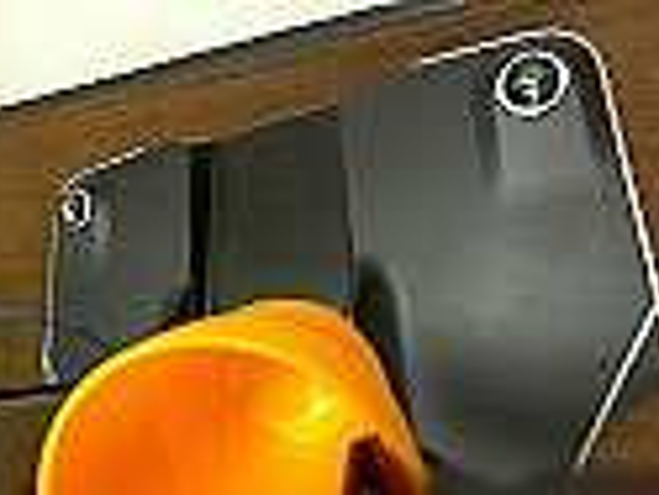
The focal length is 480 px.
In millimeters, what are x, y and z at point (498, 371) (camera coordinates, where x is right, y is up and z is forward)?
(136, -101, 390)

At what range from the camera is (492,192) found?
0.417 meters

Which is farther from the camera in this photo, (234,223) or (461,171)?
(234,223)

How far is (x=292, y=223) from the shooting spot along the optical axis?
528 millimetres

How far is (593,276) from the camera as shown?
37.7cm

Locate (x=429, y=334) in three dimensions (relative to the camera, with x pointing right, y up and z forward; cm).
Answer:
(8.6, -7.5, 41.2)

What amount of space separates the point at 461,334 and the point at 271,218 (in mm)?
247

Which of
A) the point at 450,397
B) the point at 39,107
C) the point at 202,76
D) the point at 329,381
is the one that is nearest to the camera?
the point at 329,381

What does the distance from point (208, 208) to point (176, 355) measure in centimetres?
46.0

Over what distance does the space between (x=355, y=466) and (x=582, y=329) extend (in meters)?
0.328

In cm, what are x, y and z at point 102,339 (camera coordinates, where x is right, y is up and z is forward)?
(-26.8, -10.9, 55.5)

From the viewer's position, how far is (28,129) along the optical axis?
0.995 meters

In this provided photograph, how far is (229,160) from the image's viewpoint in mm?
588

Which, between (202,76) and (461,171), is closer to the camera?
(461,171)

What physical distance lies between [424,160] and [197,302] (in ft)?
0.944

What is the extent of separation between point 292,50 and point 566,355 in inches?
23.15

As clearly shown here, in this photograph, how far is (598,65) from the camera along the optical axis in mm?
397

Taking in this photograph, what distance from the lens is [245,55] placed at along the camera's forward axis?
2.674 ft

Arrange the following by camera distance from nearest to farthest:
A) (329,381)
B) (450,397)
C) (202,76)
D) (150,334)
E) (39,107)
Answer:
(329,381)
(450,397)
(150,334)
(202,76)
(39,107)

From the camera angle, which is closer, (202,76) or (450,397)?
(450,397)

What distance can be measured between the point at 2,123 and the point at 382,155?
100.0 cm

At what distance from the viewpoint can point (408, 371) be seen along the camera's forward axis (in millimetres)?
412

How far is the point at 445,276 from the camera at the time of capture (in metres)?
0.418
